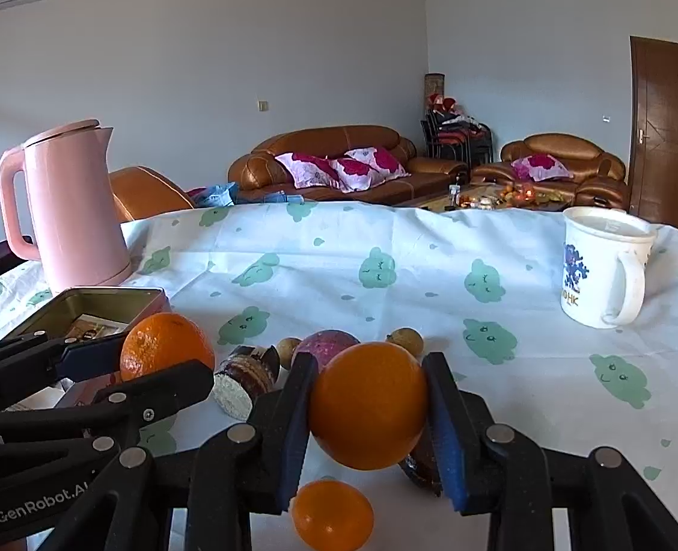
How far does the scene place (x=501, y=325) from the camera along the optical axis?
300 mm

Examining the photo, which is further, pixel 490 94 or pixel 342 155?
pixel 490 94

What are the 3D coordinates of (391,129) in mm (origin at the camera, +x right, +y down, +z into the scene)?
(538, -1535, 3650)

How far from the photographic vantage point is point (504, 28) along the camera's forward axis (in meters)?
3.287

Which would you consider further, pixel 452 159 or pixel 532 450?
pixel 452 159

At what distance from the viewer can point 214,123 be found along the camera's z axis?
256.6cm

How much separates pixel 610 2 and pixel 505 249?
4.380 meters

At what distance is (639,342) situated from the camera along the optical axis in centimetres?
24.5

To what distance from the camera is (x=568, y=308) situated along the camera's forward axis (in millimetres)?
306

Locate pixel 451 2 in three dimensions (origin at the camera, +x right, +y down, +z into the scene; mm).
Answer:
(1350, -3464, 3569)

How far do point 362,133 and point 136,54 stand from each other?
7.150 ft

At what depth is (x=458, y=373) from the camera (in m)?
0.252

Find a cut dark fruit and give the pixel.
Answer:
(246, 378)

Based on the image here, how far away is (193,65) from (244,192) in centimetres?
110.4

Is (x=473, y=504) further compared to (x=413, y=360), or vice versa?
(x=413, y=360)

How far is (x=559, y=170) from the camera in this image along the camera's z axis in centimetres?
282.5

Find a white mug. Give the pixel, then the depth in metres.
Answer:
[606, 275], 0.256 metres

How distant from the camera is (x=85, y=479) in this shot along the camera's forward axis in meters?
0.069

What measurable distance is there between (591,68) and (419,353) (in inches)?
168.89

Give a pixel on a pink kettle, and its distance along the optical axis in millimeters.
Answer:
(68, 209), 378 millimeters
